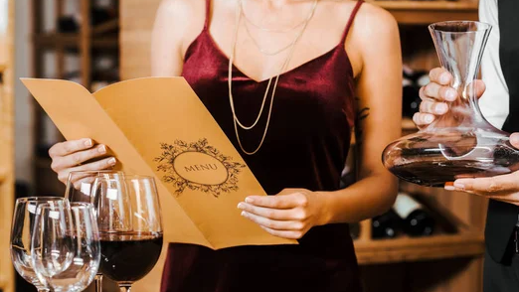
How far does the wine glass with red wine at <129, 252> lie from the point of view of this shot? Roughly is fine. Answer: It's about 1.2m away.
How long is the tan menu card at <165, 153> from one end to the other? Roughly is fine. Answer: Around 0.4m long.
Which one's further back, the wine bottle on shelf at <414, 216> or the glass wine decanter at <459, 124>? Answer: That would be the wine bottle on shelf.
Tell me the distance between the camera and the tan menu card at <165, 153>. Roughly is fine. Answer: Roughly 1.4m.
